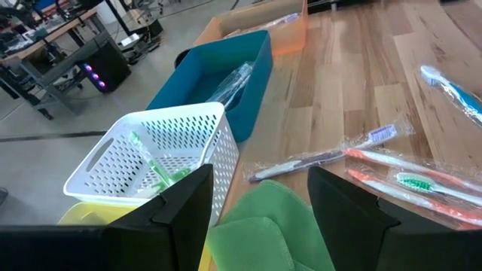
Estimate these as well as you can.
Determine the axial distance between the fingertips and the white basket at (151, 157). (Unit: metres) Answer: 0.231
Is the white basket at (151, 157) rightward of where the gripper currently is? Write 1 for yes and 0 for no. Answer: 0
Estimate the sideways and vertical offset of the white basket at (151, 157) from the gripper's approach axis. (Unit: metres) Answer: left: 0.146, down: 0.095
